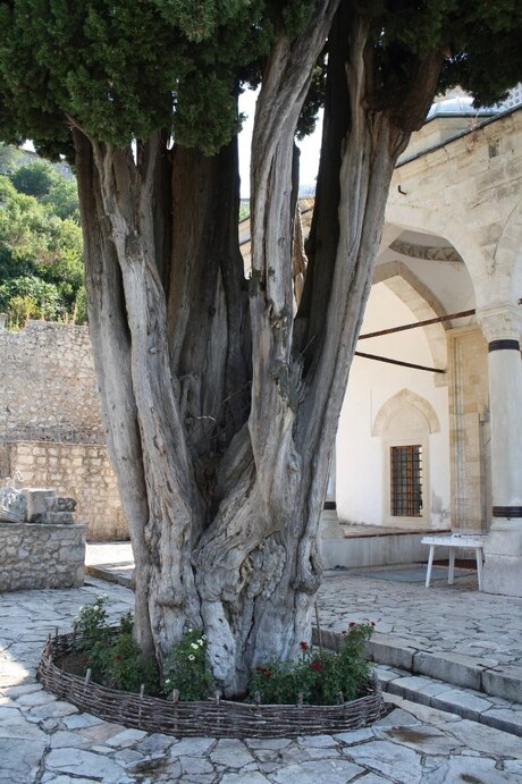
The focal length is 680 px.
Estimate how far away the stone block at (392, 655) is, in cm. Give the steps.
Edges: (368, 646), (413, 662)
Actual size ≈ 34.2 cm
Apparent size = √((413 − 368)² + (662 − 646)²) = 48 px
Depth = focal length × actual size ÷ apparent size = 680 × 34.2 ÷ 48 = 484.5 cm
